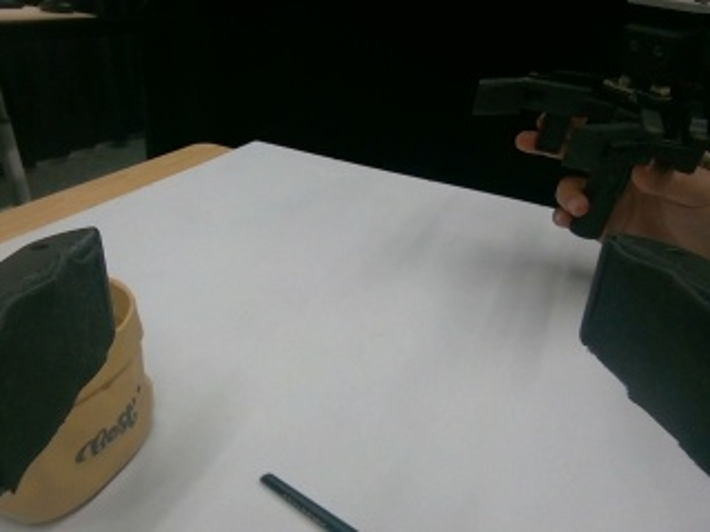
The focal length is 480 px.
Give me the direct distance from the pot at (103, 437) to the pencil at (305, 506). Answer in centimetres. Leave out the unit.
9.2

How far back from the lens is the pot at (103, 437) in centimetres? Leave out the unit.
19.3

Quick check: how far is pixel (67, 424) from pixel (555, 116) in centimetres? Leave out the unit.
36.1

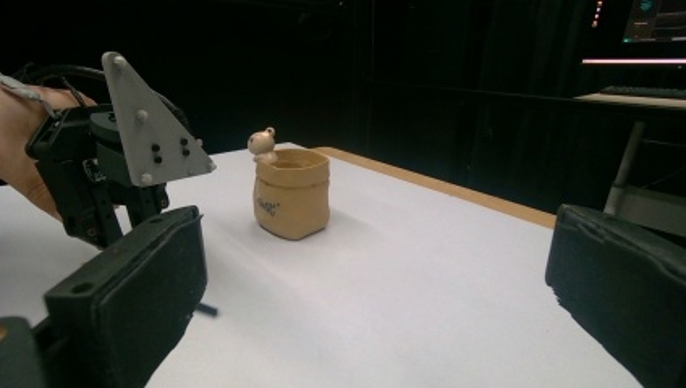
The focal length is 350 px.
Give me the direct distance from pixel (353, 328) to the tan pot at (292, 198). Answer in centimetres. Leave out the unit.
14.4

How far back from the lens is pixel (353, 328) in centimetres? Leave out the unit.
24.5

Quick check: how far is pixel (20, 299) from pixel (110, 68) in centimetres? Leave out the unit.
20.8

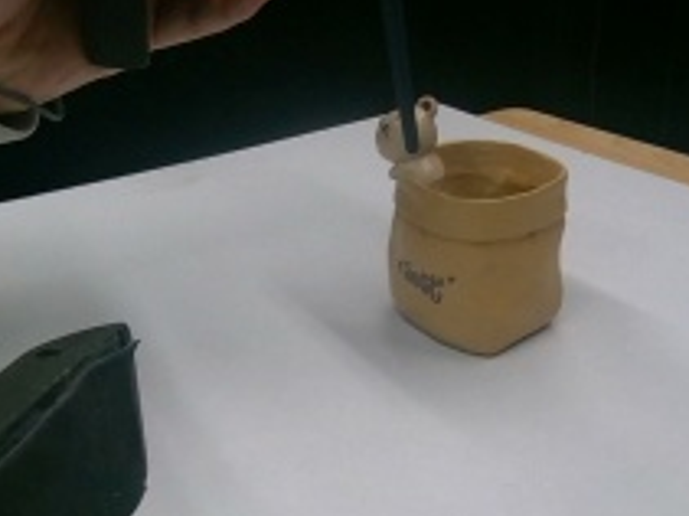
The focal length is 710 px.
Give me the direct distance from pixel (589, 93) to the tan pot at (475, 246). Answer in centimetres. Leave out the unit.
137.7

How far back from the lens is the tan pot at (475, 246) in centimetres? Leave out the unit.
29.3

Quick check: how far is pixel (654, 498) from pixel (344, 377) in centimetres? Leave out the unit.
13.8

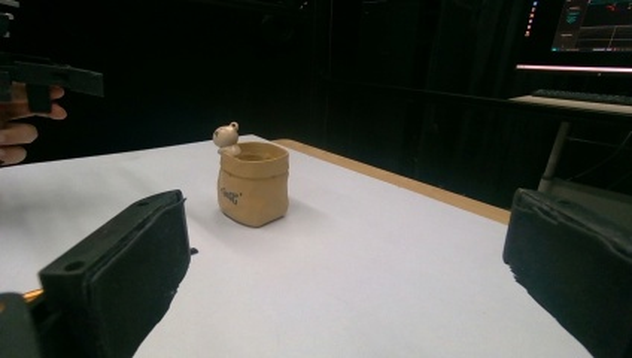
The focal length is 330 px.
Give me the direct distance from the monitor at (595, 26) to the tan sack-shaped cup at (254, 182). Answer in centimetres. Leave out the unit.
155.5

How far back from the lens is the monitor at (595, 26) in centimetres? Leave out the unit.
122.9

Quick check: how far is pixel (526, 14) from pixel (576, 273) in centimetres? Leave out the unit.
173.7

